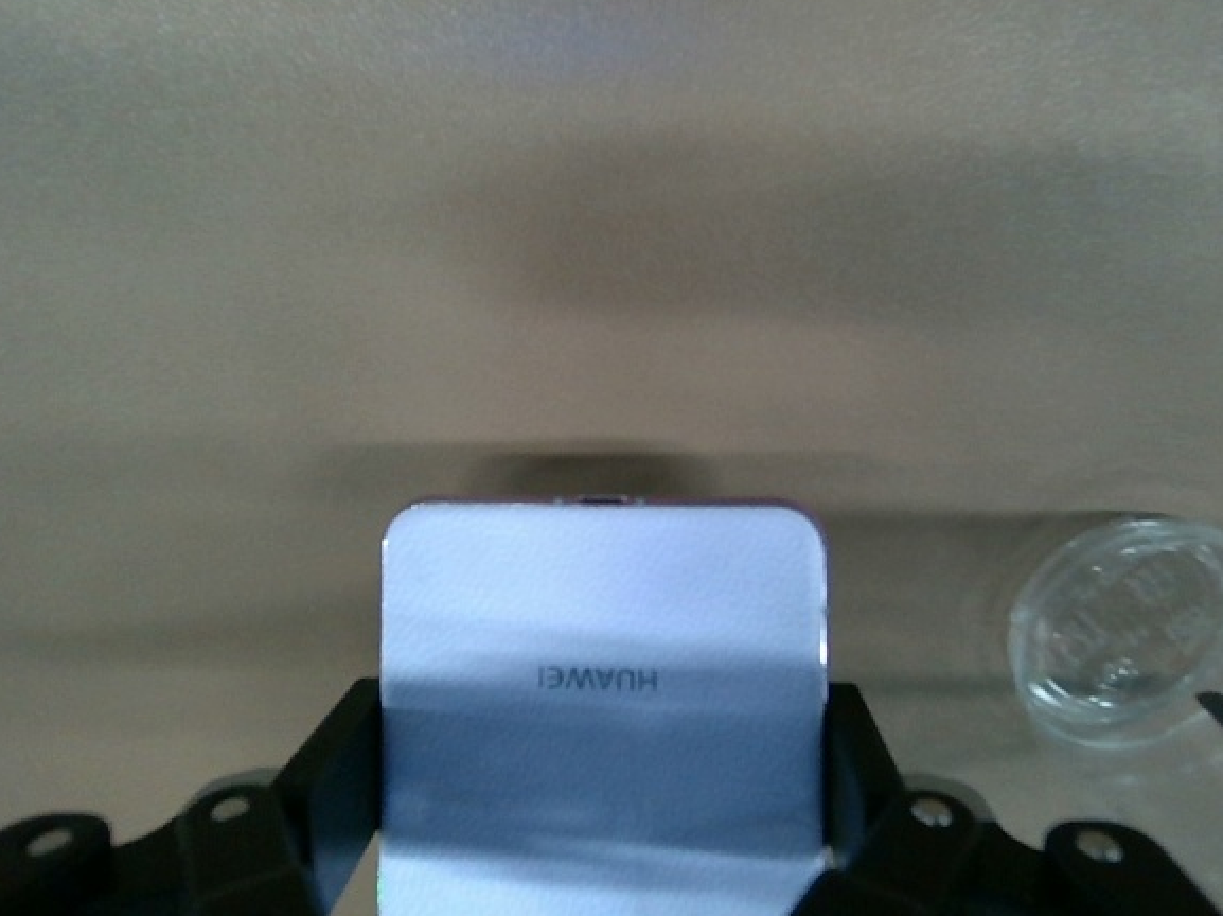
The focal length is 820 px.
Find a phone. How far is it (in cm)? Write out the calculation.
Location: (605, 673)
Edges: (383, 709), (820, 711)
Size in the image = √((820 - 383)² + (711 - 709)²) = 437 px
Actual size ≈ 7.2 cm
Distance from the camera = focal length · actual size / size in the image = 820 · 7.2 / 437 = 13.5 cm
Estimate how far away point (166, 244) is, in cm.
15.2
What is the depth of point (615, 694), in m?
0.134
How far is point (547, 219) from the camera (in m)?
0.154
